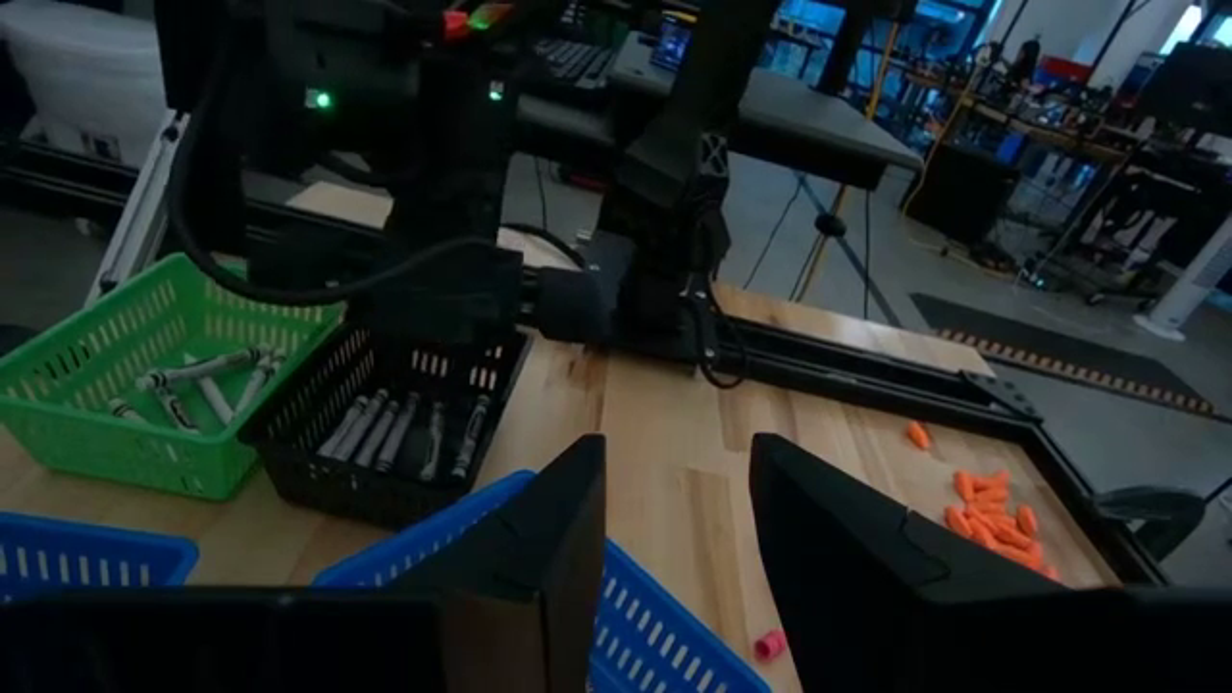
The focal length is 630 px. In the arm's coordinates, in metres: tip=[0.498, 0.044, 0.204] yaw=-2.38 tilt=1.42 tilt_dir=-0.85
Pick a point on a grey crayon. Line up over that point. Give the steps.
Grey crayon: pixel (437, 407)
Spot straight below the gripper: below the image
Offset right in the image ≈ -0.087 m
Offset up in the image ≈ 0.251 m
Image right, in the arm's axes = (cos(yaw), sin(yaw)) = (cos(-2.38), sin(-2.38)) = (-0.724, -0.690)
Image up, in the arm's axes = (-sin(yaw), cos(yaw)) = (0.690, -0.724)
Move = offset right * image right + offset up * image up = -0.087 * (-0.724, -0.690) + 0.251 * (0.690, -0.724) = (0.236, -0.122) m
Goal = tip + move = (0.498, 0.044) + (0.236, -0.122) = (0.734, -0.078) m
Length of the move = sqrt(0.236^2 + (-0.122)^2) = 0.266 m
Lined up to begin with (within 0.02 m)? 0.266 >= 0.02, so no
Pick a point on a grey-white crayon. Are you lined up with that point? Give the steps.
Grey-white crayon: pixel (339, 432)
Spot straight below the gripper: below the image
Offset right in the image ≈ -0.134 m
Offset up in the image ≈ 0.209 m
Image right, in the arm's axes = (cos(yaw), sin(yaw)) = (cos(-2.38), sin(-2.38)) = (-0.724, -0.690)
Image up, in the arm's axes = (-sin(yaw), cos(yaw)) = (0.690, -0.724)
Move = offset right * image right + offset up * image up = -0.134 * (-0.724, -0.690) + 0.209 * (0.690, -0.724) = (0.241, -0.059) m
Goal = tip + move = (0.498, 0.044) + (0.241, -0.059) = (0.739, -0.015) m
Length of the move = sqrt(0.241^2 + (-0.059)^2) = 0.248 m
Lined up (within 0.02 m)? 0.248 >= 0.02, so no
